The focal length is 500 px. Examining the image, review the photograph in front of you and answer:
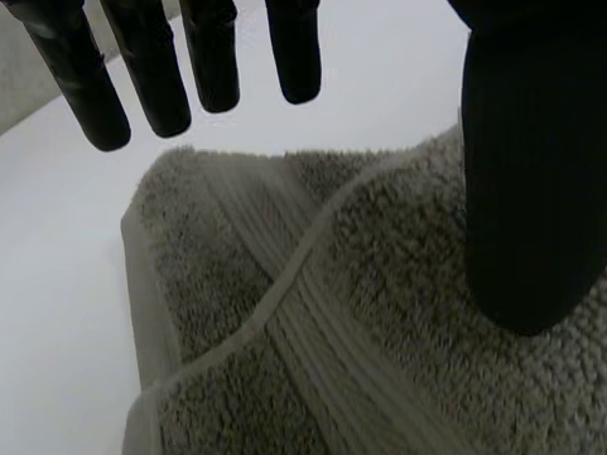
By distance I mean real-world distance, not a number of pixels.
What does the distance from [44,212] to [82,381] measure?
190 mm

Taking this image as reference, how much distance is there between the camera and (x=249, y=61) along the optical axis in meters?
0.446

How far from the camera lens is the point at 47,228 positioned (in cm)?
36.5

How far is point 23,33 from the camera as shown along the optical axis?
0.530 meters

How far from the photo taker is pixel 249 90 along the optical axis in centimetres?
40.9

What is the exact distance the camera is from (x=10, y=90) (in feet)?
1.778

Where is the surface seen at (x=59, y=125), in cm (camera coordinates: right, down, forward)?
(-25.0, -10.5, 50.4)

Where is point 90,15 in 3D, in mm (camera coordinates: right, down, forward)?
(-244, -242, 562)

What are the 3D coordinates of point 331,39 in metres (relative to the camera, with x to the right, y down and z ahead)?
(0.023, -0.157, 0.414)

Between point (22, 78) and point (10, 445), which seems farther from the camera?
point (22, 78)

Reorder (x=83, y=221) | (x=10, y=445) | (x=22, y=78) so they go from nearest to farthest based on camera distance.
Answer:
(x=10, y=445), (x=83, y=221), (x=22, y=78)

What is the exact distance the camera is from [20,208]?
1.329 ft

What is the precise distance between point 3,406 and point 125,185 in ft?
0.559

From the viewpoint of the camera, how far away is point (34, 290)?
1.029 feet

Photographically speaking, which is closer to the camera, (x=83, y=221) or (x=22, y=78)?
(x=83, y=221)

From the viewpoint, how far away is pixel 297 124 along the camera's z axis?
350 millimetres

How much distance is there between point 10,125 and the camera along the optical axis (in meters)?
0.553

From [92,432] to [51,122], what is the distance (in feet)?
1.314

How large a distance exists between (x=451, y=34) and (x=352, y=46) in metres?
0.078

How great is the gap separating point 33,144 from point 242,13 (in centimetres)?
25.9

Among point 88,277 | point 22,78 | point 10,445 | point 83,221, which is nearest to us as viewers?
point 10,445

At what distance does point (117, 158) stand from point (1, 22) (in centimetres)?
25.7

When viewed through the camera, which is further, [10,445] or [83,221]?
[83,221]
